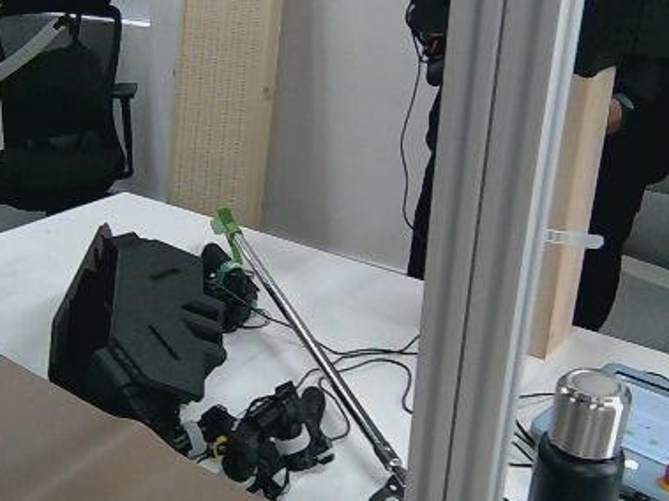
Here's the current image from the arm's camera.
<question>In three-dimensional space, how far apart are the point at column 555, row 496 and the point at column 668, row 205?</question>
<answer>1.670 m</answer>
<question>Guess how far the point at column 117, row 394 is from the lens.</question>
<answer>0.877 m</answer>
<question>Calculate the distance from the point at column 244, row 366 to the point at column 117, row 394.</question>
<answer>0.277 m</answer>
